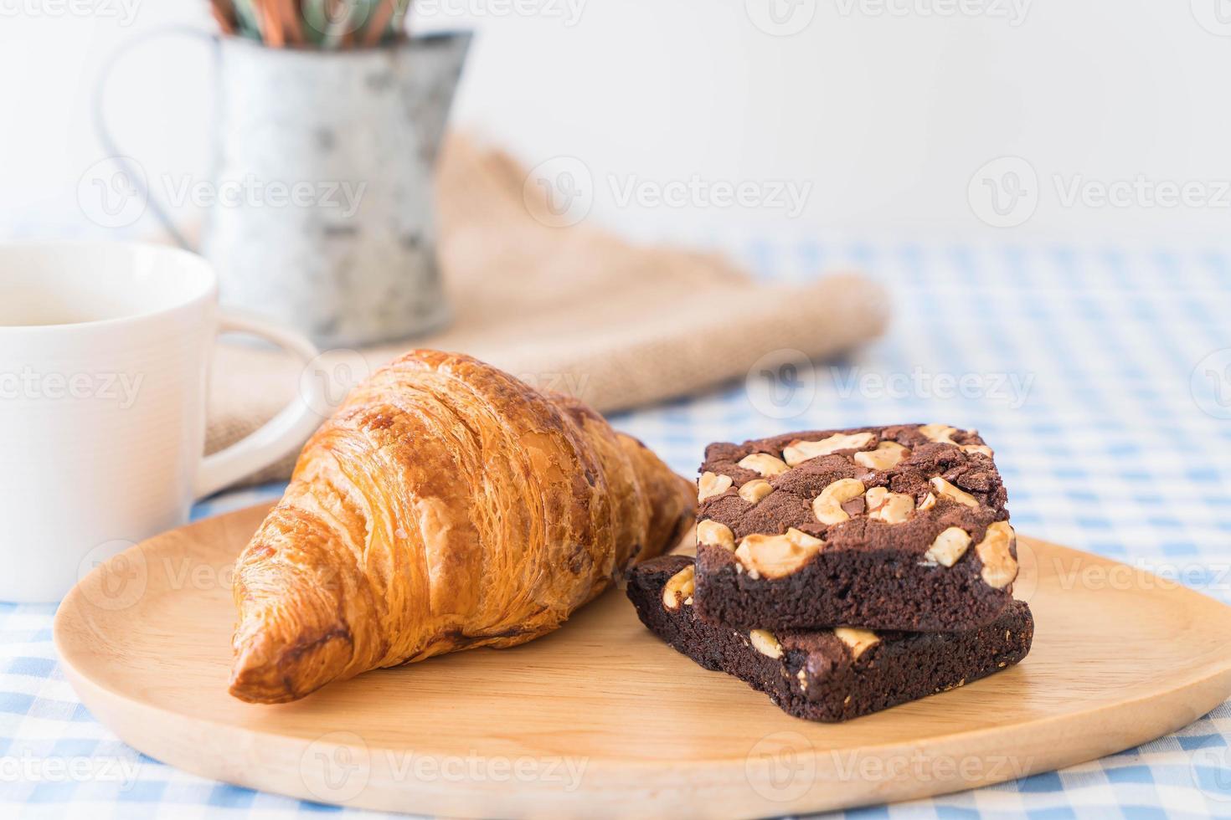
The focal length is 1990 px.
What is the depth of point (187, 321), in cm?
55.7
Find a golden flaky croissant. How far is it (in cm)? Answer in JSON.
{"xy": [440, 528], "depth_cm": 49.7}
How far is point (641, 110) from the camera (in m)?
1.074
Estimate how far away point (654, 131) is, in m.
1.081
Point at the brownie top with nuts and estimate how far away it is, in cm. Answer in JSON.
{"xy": [856, 486], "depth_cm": 50.8}
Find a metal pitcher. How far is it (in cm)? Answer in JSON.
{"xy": [327, 187], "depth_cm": 74.3}
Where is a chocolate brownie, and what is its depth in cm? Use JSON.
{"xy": [827, 655], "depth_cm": 47.9}
